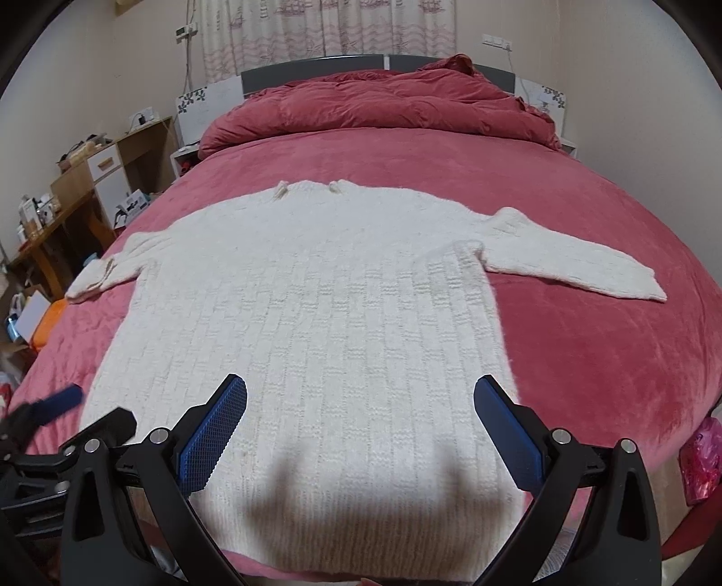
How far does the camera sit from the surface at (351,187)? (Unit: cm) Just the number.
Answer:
41.4
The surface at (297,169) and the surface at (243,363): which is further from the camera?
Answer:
surface at (297,169)
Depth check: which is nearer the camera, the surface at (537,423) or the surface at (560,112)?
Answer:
surface at (537,423)
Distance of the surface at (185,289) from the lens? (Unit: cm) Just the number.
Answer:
28.2
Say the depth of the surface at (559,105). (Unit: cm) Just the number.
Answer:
127.9
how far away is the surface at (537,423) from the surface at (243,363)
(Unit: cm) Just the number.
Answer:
21.8
